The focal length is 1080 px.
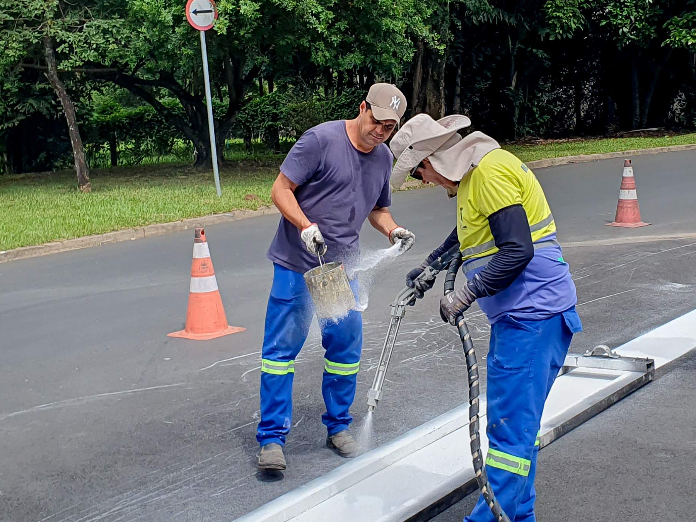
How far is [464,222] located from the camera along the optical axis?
4.08 metres

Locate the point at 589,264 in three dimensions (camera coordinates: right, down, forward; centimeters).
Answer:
(230, 4, 1013)

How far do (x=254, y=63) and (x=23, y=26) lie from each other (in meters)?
5.32

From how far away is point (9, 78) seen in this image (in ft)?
63.8

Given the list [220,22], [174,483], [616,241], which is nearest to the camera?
[174,483]

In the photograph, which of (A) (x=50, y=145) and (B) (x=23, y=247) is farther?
(A) (x=50, y=145)

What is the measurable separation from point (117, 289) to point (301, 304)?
522 centimetres

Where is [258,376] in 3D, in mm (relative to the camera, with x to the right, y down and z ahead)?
(-546, 712, 6743)

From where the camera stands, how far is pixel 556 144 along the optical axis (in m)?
27.2

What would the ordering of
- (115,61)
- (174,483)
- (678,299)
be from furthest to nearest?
(115,61)
(678,299)
(174,483)

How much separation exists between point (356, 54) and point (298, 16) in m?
1.68

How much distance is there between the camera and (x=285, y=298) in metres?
5.16

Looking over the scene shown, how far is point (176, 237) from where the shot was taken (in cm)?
1358

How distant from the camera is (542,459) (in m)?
5.07

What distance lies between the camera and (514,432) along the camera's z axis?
3.97 metres

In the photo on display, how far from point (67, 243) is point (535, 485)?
30.5 feet

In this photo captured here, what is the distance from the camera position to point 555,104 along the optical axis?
1255 inches

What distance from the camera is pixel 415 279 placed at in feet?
15.3

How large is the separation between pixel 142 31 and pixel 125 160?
12383mm

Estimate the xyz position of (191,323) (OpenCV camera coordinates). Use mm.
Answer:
(-1126, 450, 7972)

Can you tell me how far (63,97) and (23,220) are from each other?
524 cm

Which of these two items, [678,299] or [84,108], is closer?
[678,299]

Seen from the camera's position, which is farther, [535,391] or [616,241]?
[616,241]
